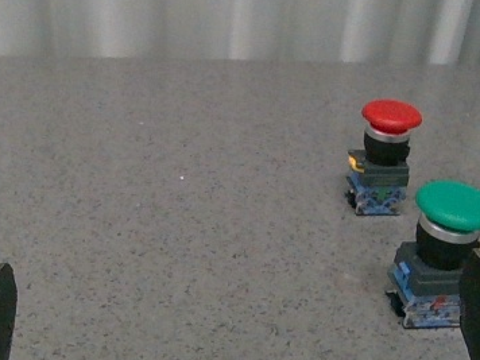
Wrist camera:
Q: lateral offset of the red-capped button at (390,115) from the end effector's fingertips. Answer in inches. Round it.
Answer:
Right by 5 inches.
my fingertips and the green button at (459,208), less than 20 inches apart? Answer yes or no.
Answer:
Yes.
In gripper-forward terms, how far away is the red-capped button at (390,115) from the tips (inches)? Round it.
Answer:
10 inches.
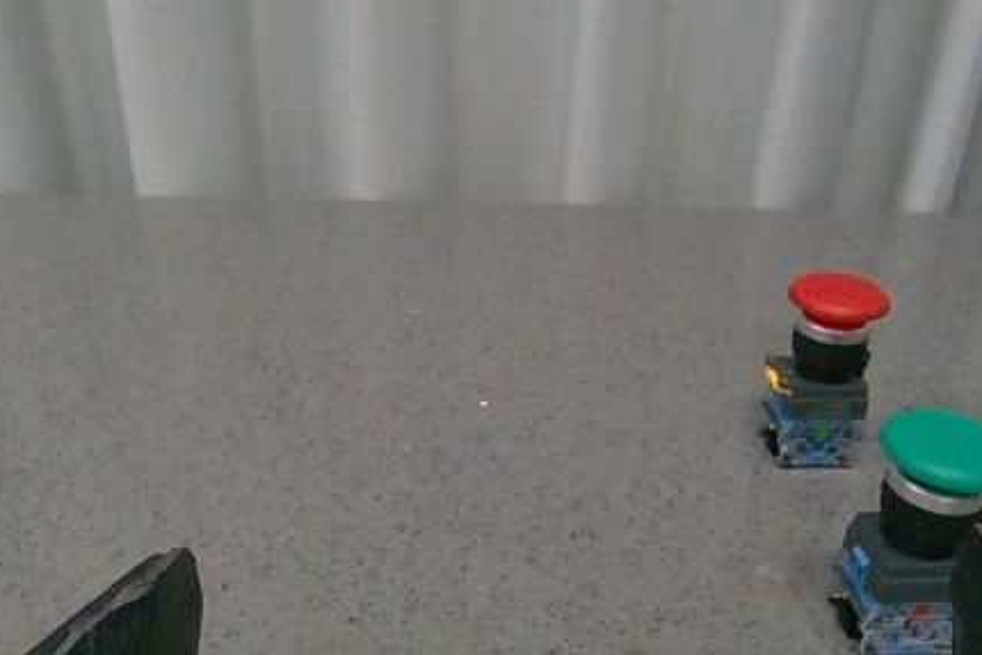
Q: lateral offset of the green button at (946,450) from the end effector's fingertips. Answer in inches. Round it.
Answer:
Right by 5 inches.
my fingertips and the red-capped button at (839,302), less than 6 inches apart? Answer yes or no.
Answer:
No.
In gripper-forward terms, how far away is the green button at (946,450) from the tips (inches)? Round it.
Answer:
6 inches.
